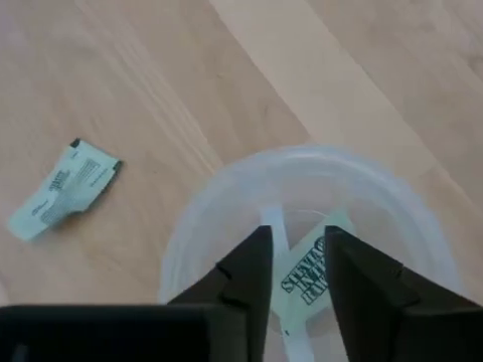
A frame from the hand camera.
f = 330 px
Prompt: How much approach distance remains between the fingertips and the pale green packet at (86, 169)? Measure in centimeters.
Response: 7.8

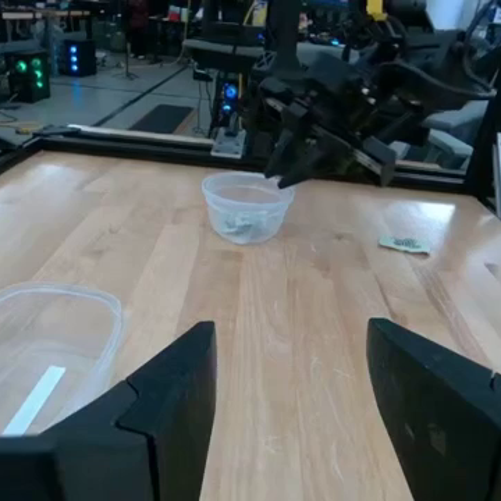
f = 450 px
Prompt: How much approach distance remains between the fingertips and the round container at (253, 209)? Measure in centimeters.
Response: 38.2

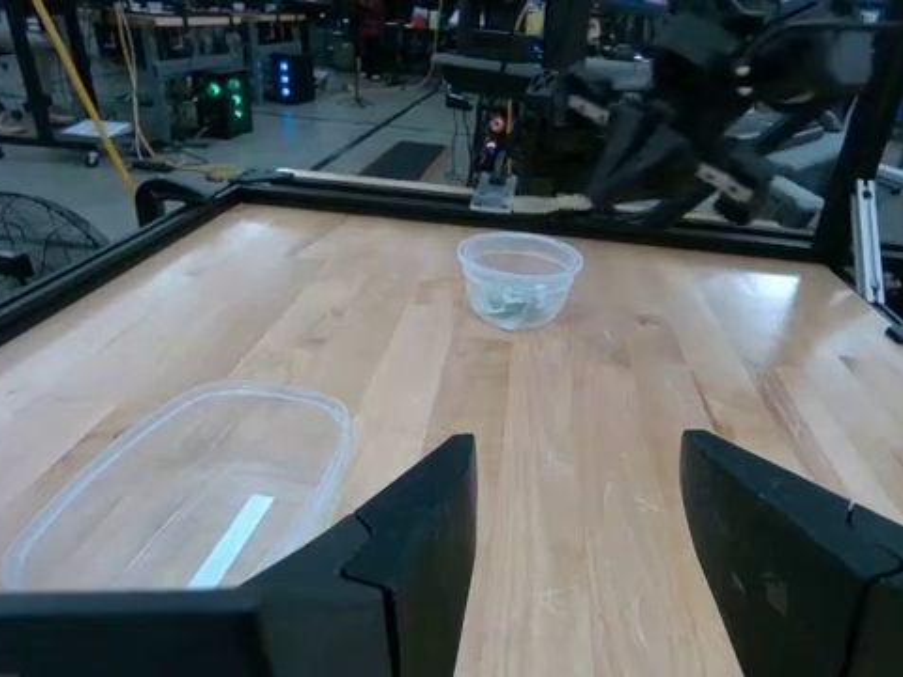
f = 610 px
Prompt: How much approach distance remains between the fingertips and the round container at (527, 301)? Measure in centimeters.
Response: 39.0

